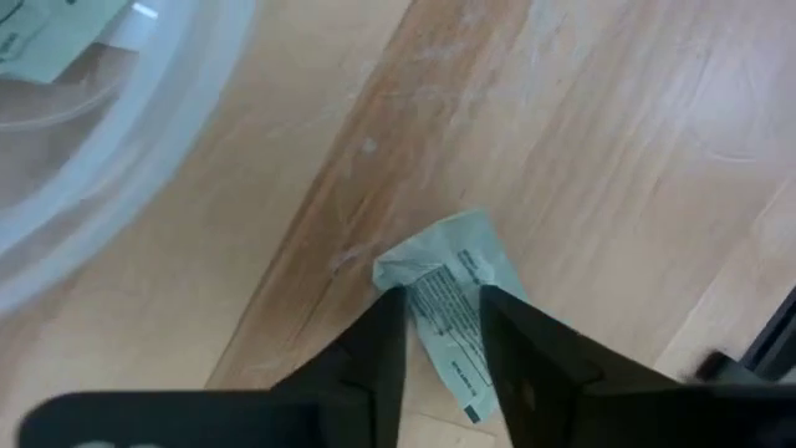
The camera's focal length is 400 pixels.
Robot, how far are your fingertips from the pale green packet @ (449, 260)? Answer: 18 mm.
